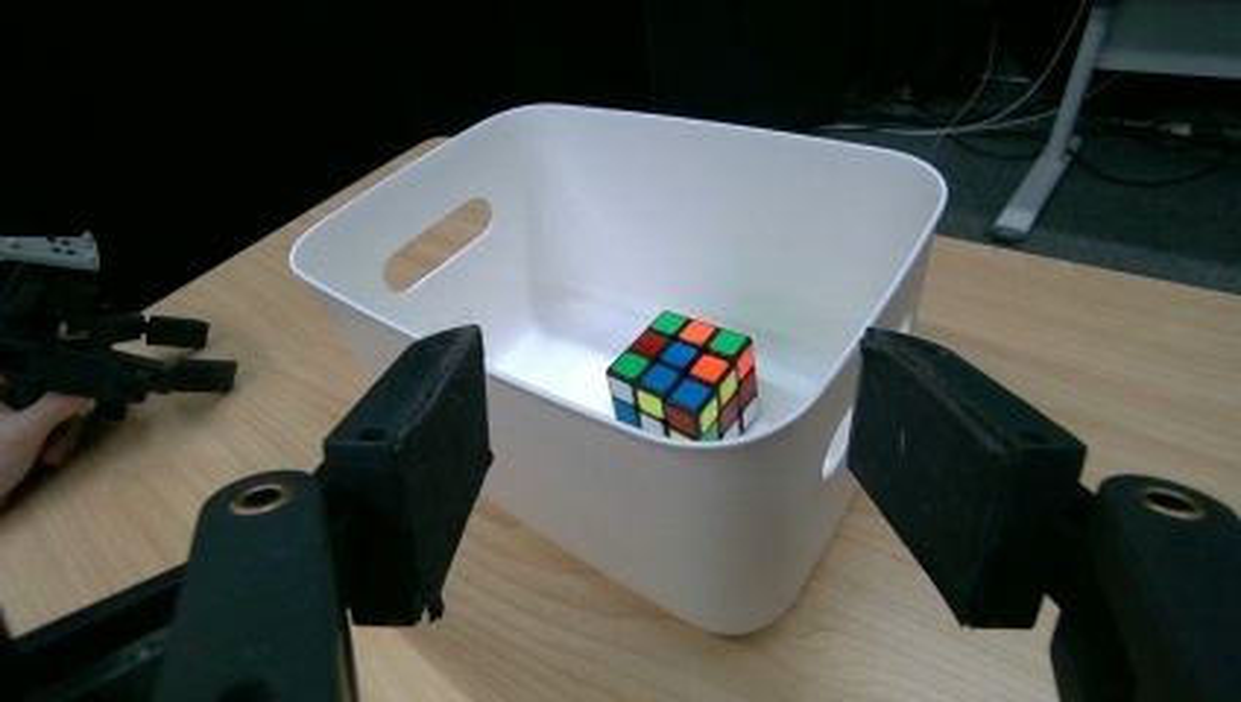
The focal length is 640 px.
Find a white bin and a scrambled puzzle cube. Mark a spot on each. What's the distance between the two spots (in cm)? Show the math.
White bin: at (747, 226), depth ≈ 34.1 cm
Scrambled puzzle cube: at (683, 378), depth ≈ 31.2 cm
Gap across the image ≈ 8.8 cm
Depth gap = 34.1 - 31.2 = 2.9 cm
Straight-line distance = √(gap across the image² + depth gap²) = √(8.8² + 2.9²) = 9.3 cm
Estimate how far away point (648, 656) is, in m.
0.28
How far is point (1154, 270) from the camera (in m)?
1.30
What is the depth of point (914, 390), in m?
0.09
